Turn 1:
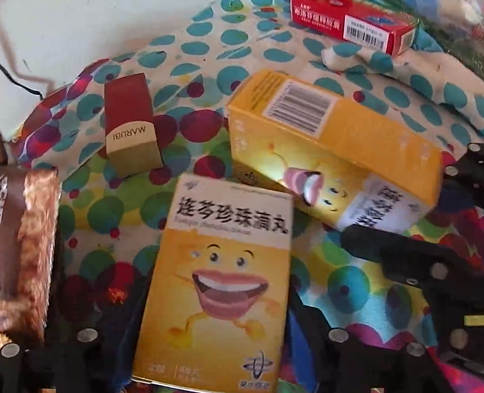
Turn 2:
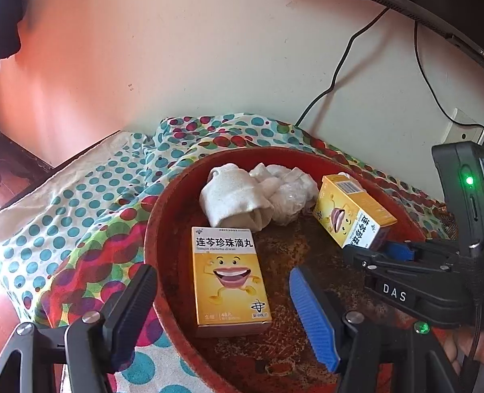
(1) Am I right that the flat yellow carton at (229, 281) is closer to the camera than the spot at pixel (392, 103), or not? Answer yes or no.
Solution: yes
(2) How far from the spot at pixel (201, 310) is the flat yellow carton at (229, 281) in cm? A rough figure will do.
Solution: 3
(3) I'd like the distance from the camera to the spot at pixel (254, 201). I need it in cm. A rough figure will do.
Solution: 21
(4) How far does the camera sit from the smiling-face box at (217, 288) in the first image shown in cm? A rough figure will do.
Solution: 9
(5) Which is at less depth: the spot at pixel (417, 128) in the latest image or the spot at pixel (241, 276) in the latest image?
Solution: spot at pixel (241, 276) in the latest image
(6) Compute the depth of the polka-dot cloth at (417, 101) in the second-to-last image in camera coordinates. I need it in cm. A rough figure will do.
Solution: 19
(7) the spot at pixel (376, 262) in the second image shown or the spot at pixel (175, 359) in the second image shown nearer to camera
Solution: spot at pixel (175, 359) in the second image shown
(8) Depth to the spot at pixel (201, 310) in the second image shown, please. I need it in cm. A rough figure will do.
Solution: 14
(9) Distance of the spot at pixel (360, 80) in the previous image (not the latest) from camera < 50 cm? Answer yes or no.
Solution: yes
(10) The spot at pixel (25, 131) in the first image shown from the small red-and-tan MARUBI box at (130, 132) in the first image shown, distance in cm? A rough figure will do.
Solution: 13
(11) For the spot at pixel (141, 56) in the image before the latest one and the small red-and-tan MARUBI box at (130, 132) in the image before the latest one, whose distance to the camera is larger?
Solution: spot at pixel (141, 56) in the image before the latest one
